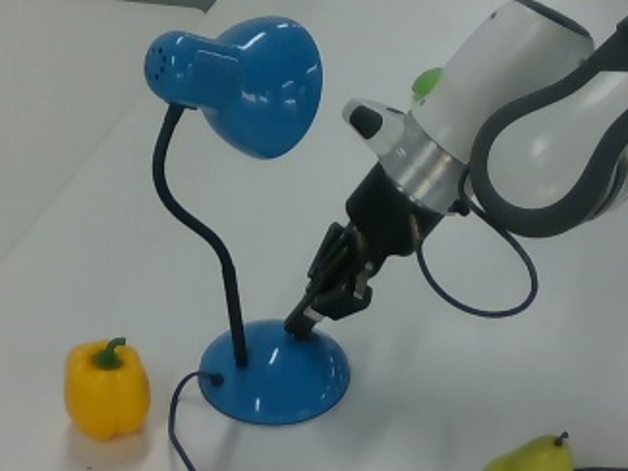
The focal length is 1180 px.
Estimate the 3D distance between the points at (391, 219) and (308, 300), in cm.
11.8
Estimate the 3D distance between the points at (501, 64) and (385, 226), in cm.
16.4
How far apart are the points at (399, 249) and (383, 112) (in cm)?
11.6
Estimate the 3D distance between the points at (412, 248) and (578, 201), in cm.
20.1
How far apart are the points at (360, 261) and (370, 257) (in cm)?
0.9
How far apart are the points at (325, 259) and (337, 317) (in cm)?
5.6
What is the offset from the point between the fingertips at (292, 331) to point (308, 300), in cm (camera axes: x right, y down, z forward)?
1.3, -2.9, -2.9
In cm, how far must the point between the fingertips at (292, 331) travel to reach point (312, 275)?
5.4
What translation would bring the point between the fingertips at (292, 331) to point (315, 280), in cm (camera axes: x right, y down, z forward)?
2.0, -4.6, -2.1
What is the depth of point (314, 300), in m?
1.045
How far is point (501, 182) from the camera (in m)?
0.838
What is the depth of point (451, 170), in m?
0.950
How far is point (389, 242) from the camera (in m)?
0.990
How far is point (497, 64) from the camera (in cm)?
91.4
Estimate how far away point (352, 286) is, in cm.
99.8
